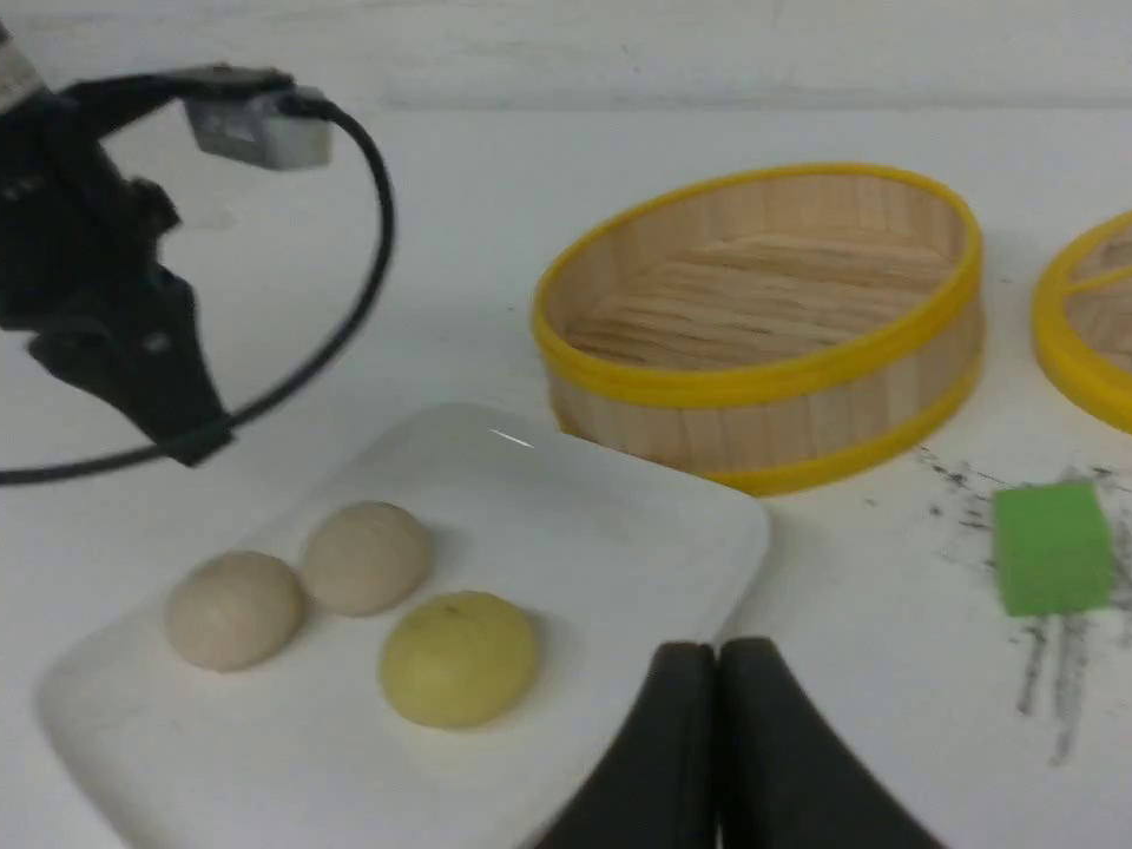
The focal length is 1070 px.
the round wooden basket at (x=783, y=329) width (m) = 0.198
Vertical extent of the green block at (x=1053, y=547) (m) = 0.034
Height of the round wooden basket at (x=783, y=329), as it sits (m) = 0.065
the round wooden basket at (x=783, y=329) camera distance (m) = 0.528
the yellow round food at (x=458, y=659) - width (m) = 0.056
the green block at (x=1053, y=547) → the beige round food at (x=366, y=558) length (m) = 0.263
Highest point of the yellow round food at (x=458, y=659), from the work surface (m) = 0.045
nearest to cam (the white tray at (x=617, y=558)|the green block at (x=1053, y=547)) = green block
